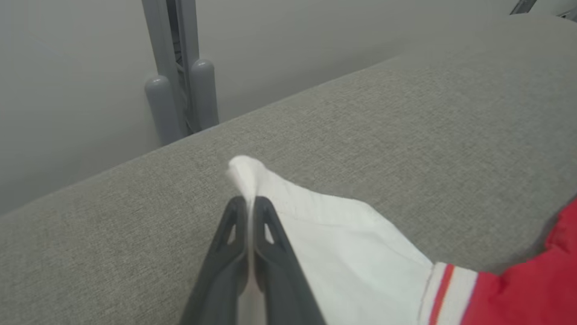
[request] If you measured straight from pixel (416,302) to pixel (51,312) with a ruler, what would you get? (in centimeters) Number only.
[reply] 18.8
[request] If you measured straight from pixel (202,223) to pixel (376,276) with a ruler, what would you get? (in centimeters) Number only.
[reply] 10.5
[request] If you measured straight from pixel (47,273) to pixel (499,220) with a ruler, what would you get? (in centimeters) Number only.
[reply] 28.2
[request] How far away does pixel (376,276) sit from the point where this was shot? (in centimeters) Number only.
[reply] 16.7
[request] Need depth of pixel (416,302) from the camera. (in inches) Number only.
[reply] 6.3
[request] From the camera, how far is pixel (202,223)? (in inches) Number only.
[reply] 6.8
